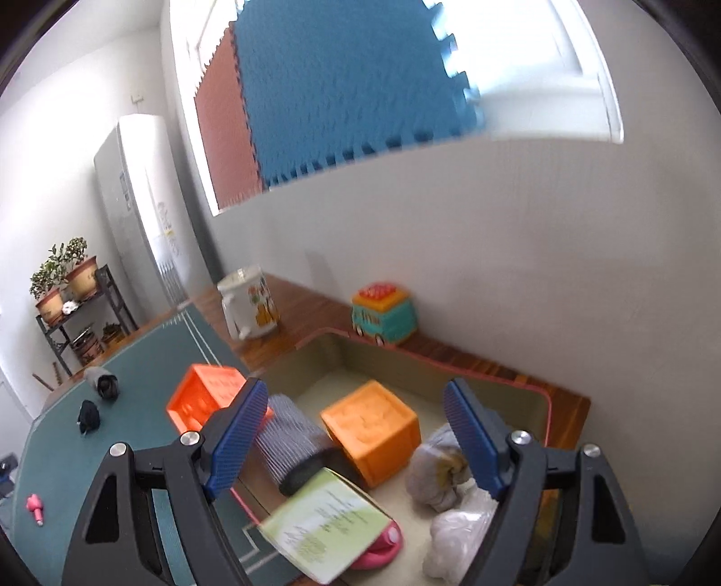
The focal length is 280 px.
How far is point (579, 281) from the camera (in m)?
0.159
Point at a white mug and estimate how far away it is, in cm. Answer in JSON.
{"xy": [250, 307], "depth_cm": 43.0}
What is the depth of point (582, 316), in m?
0.167
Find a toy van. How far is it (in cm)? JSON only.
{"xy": [383, 316], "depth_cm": 32.3}
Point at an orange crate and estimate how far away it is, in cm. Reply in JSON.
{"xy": [207, 397], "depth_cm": 16.1}
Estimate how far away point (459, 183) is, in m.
0.210
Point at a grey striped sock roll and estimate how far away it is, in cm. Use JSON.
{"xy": [289, 433], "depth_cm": 20.0}
